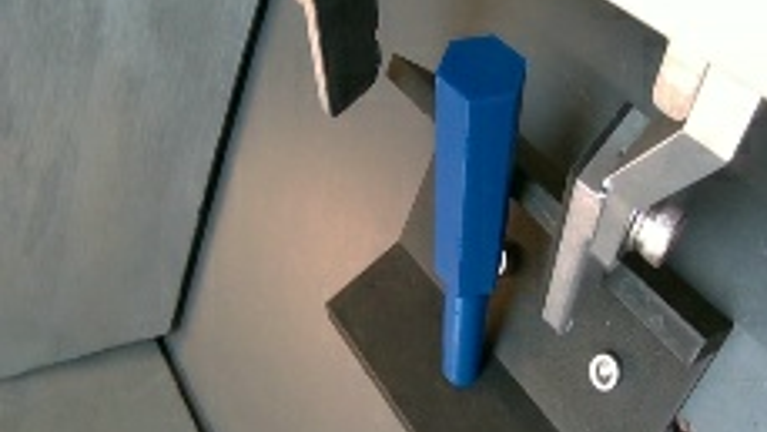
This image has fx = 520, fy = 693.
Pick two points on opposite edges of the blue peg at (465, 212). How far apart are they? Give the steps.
True size ~ 2.0 cm
Edges: (437, 212), (507, 212)
Size in pixels = 507 - 437 = 70 px
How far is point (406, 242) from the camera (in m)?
0.232
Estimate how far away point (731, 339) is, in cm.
16.2
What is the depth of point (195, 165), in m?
0.327
